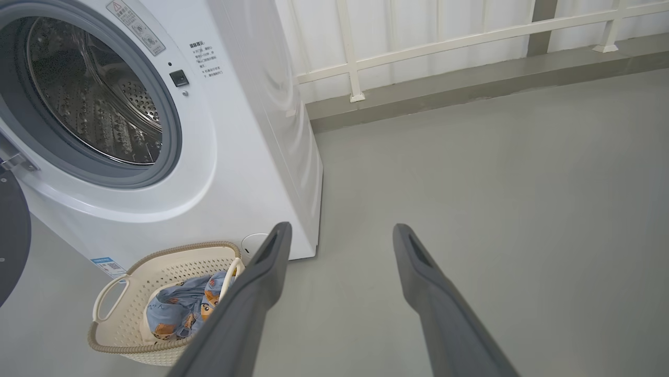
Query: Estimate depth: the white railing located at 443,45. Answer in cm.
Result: I'd estimate 112.3 cm.
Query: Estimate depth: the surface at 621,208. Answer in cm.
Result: I'd estimate 53.1 cm.
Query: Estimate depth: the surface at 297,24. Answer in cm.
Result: I'd estimate 108.0 cm.
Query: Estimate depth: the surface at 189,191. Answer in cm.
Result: I'd estimate 51.6 cm.
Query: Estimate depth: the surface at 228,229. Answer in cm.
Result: I'd estimate 56.1 cm.
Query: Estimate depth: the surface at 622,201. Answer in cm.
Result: I'd estimate 54.2 cm.
